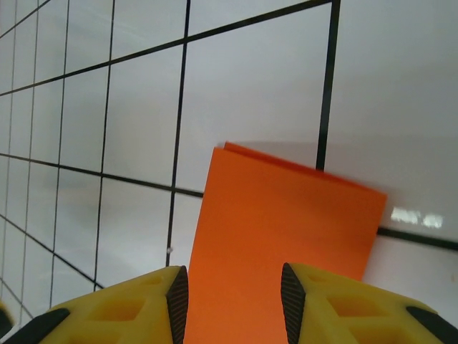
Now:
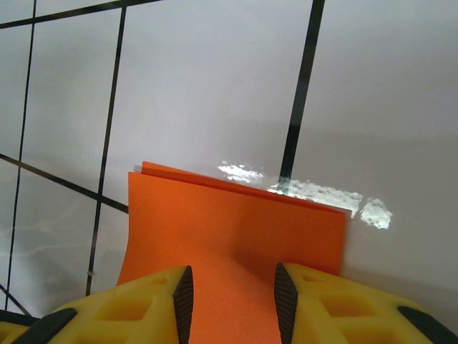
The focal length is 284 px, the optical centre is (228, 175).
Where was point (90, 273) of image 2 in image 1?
[168, 250]
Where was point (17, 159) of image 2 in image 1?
[99, 171]
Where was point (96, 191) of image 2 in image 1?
[169, 185]
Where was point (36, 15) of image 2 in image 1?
[112, 58]
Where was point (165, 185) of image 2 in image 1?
[228, 169]
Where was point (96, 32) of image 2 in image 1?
[162, 64]
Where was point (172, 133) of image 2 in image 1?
[230, 129]
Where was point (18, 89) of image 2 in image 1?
[97, 117]
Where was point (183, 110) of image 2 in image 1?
[238, 111]
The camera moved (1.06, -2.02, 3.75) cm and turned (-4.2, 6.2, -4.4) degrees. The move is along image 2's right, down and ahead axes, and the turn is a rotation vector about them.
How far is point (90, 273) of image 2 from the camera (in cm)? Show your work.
In image 1: (168, 250)
Lens distortion: small
With the camera's turn undone = (168, 250) rotated by (4.2, -6.2, 4.4) degrees = (131, 224)
Shift in y = 224 - 273 = -49 px
Pixels from centre = 224 - 175 = 49 px
Depth = (focal length * move down - pixels from centre * move ahead) / shift = (284 * (-2.02) - 49 * 3.75) / (-49) = (-573.68 - 183.75) / (-49) = -757.43 / (-49) = 15.5 cm
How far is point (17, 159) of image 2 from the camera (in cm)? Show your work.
In image 1: (99, 171)
Lens distortion: small
With the camera's turn undone = (99, 171) rotated by (4.2, -6.2, 4.4) degrees = (61, 138)
Shift in x = 61 - 17 = 44 px
Pixels from centre = 61 - 228 = -167 px
Depth = (focal length * move right - pixels from centre * move ahead) / shift = (284 * 1.06 - (-167) * 3.75) / 44 = (301.04 - (-626.25)) / 44 = 927.29 / 44 = 21.1 cm
